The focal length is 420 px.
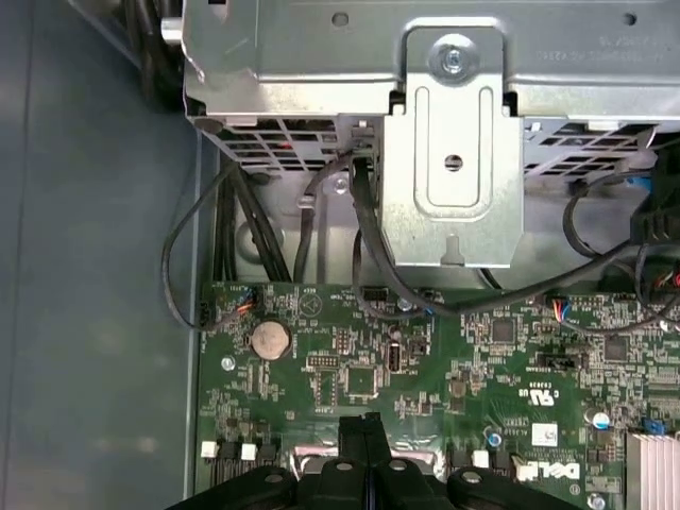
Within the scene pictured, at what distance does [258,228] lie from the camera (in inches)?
9.44

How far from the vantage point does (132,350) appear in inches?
6.65

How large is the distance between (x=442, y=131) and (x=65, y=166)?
0.12 m

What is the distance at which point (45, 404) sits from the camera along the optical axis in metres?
0.12

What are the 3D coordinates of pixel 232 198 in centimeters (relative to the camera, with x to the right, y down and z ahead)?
(-6.2, -3.6, 24.7)

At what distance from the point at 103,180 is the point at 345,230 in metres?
0.13

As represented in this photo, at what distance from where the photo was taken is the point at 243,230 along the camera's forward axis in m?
0.25

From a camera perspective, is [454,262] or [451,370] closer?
[454,262]

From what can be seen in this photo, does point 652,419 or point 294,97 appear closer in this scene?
point 294,97

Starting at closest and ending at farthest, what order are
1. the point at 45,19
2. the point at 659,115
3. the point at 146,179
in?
the point at 45,19, the point at 659,115, the point at 146,179

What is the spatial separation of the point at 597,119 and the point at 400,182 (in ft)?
0.24

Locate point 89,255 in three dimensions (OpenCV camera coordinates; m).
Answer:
(-0.084, -0.001, 0.142)

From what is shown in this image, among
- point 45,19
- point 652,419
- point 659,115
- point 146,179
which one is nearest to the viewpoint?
point 45,19

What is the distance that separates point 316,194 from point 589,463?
20.4 cm

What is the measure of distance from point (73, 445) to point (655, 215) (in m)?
0.23

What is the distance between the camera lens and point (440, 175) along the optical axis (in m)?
0.14

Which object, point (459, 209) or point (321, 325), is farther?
point (321, 325)

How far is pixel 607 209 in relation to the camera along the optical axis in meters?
0.23

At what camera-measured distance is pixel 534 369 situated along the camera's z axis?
8.65 inches

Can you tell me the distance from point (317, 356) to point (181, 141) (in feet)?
0.42

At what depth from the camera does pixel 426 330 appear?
0.734 ft

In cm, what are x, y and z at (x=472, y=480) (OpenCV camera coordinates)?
(3.3, 5.4, 10.3)

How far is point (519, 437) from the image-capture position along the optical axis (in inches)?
8.60
